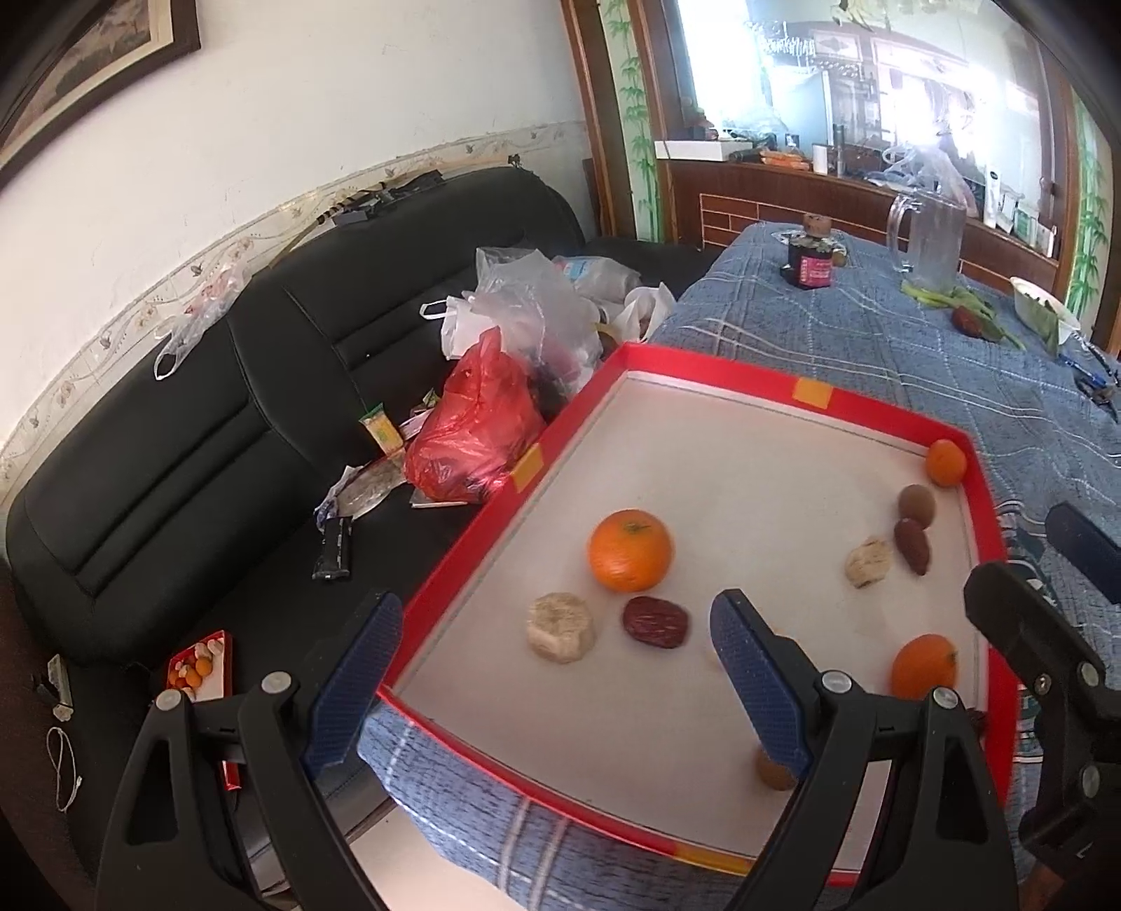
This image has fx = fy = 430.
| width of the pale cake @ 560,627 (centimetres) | 2.5 |
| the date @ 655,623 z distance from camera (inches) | 5.9 |
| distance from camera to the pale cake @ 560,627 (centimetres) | 15.2 |
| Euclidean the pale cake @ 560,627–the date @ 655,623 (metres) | 0.035 |
